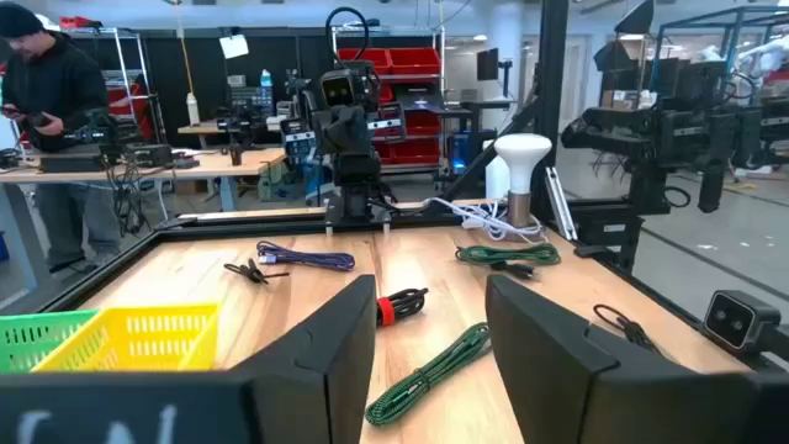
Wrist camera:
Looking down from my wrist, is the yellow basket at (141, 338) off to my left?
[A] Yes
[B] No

[A] Yes

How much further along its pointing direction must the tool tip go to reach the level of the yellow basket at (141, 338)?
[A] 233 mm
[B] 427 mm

[A] 233 mm

